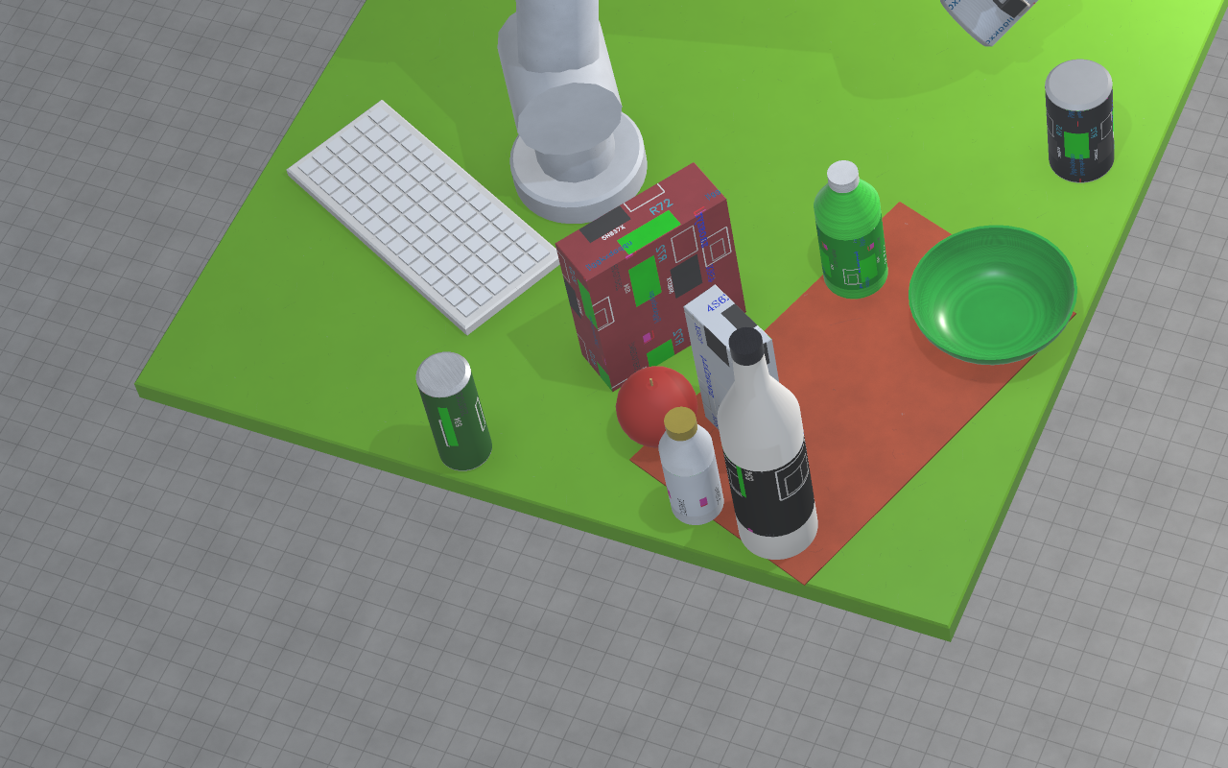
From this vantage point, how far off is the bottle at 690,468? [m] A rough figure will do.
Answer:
roughly 3.2 meters
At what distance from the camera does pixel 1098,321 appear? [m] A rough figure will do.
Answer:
roughly 4.5 meters
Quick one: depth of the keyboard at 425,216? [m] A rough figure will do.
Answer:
roughly 3.5 meters
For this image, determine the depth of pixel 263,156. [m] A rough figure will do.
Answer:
roughly 4.9 meters
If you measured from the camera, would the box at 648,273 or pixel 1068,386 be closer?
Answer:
the box at 648,273
